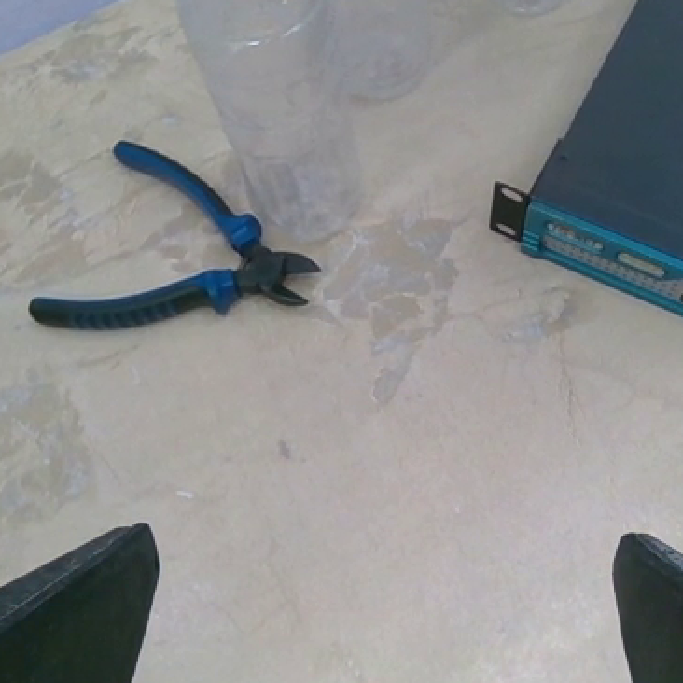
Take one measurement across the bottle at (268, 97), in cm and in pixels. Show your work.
Actual size ≈ 5.7 cm
Edges: (216, 106), (341, 86)
Apparent size = √((341 − 216)² + (106 − 86)²) = 127 px
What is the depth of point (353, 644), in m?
0.373
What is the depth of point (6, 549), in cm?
39.1
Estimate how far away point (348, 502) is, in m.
0.397
